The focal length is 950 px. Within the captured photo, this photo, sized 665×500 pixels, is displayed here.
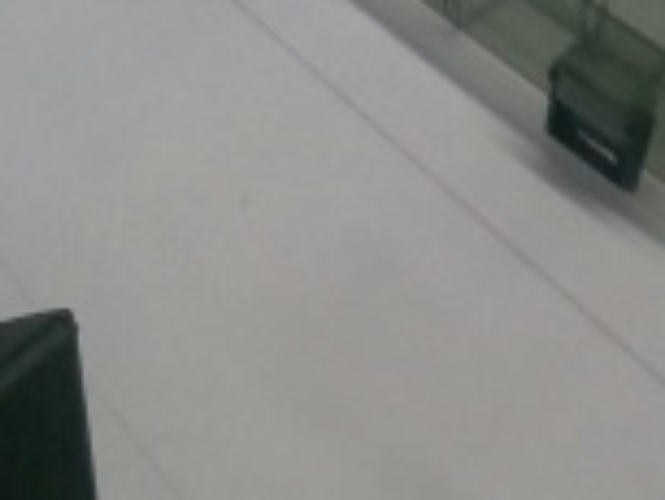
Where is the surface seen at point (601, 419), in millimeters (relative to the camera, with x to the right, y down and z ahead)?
(57, 36, 192)

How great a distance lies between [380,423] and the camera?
0.200 metres

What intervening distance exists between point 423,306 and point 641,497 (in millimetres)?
64

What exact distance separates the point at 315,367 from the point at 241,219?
46 millimetres

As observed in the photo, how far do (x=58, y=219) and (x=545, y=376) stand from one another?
0.126 metres

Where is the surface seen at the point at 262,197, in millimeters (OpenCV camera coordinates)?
(-16, -13, 239)

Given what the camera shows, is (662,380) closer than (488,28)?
Yes

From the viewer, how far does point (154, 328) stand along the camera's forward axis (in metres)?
0.223

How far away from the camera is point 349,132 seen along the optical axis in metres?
0.246

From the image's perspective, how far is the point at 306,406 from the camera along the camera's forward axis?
8.09 inches

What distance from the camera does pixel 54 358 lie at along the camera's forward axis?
3.50 inches

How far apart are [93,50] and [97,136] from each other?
0.032 m

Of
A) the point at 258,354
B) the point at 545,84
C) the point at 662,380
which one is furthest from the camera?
the point at 545,84

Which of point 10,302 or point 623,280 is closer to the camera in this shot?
point 623,280

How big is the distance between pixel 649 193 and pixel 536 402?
0.061 m

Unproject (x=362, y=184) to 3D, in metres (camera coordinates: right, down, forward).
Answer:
(0.008, -0.016, 0.236)

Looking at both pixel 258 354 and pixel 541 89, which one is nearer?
pixel 258 354

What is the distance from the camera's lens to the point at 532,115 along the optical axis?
0.239m

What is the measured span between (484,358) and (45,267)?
0.109m

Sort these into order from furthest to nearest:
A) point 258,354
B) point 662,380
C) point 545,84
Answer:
point 545,84
point 258,354
point 662,380

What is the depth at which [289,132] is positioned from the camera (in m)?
0.249

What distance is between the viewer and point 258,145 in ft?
0.814

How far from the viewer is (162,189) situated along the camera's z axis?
0.245 m
